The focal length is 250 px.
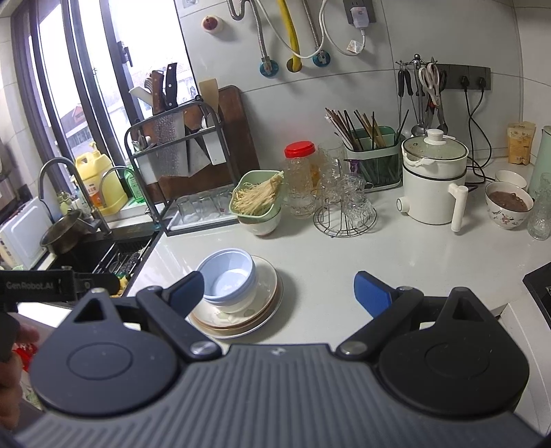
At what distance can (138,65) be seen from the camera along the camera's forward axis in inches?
29.49

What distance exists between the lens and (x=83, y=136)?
896mm

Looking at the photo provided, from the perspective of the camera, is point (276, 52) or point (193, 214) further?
point (193, 214)

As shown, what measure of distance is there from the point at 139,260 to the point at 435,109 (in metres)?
1.006

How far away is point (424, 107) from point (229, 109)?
566mm

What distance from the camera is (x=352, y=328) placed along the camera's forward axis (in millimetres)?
388

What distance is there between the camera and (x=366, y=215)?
55.4 cm

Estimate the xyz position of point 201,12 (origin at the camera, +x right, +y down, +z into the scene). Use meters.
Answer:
(-0.232, -0.593, 0.562)

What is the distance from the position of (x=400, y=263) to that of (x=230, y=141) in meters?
0.555

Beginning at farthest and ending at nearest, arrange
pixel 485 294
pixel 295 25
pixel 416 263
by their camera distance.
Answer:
1. pixel 295 25
2. pixel 416 263
3. pixel 485 294

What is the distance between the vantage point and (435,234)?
520mm

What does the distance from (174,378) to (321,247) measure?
1.819ft

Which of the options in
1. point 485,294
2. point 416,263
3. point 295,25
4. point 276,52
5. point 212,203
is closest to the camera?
point 485,294

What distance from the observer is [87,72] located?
0.740m

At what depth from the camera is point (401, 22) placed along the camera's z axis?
54.5cm

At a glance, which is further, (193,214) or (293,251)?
(193,214)

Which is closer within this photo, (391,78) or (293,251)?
(293,251)

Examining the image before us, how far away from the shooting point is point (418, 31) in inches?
21.66

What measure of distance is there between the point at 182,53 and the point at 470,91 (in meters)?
1.013

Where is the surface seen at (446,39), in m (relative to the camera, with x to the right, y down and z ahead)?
(0.539, -0.553, 0.544)

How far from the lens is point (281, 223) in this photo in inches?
27.77

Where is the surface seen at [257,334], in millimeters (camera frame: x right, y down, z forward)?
(-39, 221, 417)

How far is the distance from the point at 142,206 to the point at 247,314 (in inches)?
29.65
